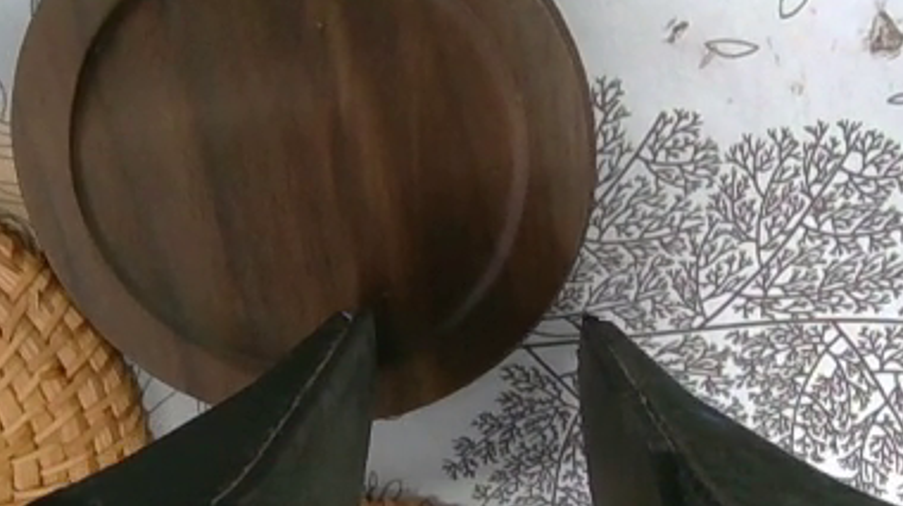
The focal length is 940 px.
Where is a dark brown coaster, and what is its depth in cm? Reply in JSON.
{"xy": [302, 122], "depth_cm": 14.1}
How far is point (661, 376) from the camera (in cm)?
11.5
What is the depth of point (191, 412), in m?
0.163
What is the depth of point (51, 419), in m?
0.159
